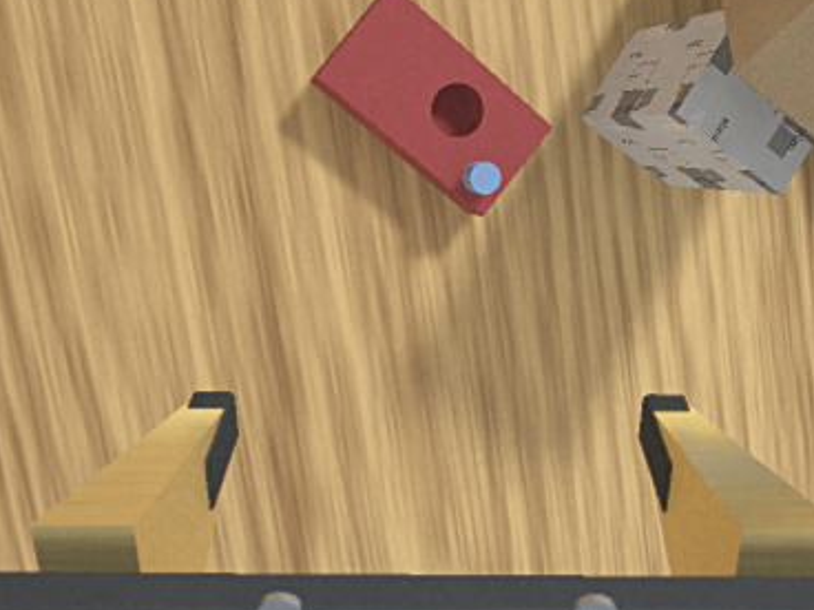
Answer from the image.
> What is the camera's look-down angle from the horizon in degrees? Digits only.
74
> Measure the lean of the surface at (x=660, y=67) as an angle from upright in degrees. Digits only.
0
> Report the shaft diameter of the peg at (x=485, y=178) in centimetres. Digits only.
1.4
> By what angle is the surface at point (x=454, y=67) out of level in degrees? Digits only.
0
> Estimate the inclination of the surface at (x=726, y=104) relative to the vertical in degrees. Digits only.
90
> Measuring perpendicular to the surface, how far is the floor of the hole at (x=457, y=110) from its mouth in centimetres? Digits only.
1.7
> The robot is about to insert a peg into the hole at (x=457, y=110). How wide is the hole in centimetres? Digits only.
2.5
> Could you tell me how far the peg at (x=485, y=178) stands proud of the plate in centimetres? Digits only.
1.2
